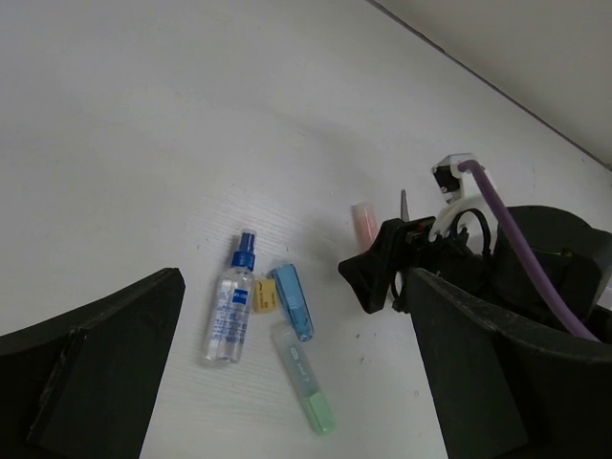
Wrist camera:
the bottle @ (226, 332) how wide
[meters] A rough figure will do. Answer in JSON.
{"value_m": 0.03}
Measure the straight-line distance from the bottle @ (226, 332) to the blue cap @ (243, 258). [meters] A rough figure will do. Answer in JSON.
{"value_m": 0.07}
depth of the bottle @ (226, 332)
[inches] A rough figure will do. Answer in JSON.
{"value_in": 14}
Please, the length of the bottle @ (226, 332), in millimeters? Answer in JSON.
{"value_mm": 130}
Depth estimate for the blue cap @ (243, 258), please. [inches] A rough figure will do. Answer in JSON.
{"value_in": 15}
